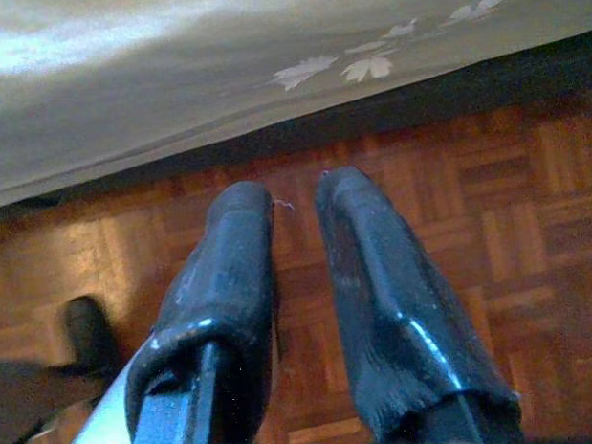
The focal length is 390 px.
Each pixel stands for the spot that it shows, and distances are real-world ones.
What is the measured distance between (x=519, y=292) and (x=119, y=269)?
29.13 inches

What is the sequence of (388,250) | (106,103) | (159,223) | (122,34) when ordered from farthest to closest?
(159,223) → (106,103) → (122,34) → (388,250)

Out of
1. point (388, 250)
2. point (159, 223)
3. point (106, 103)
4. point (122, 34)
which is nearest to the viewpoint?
point (388, 250)

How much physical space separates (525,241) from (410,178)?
25.2 cm

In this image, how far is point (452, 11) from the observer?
0.281 m

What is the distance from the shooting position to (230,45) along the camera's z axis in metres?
0.257

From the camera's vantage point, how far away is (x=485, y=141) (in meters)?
0.699

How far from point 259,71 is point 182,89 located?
64mm

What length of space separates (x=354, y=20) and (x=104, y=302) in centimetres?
62.5

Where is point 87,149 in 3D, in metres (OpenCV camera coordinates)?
(-0.194, -0.067, 0.352)

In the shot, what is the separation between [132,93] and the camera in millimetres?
276

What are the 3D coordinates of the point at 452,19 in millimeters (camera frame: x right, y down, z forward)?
(121, -156, 293)

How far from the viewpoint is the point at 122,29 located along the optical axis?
22.3 cm

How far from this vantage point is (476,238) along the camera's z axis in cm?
71.9

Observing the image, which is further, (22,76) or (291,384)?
(291,384)

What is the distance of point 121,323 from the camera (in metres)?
0.676

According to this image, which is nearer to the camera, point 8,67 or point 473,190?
point 8,67

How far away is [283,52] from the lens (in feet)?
0.943

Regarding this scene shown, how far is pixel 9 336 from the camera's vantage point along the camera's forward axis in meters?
0.679

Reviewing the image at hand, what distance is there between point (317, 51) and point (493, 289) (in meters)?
0.614

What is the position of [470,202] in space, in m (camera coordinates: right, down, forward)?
(0.323, -0.037, 0.712)

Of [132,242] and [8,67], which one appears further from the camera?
[132,242]

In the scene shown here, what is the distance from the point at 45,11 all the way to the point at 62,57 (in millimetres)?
26
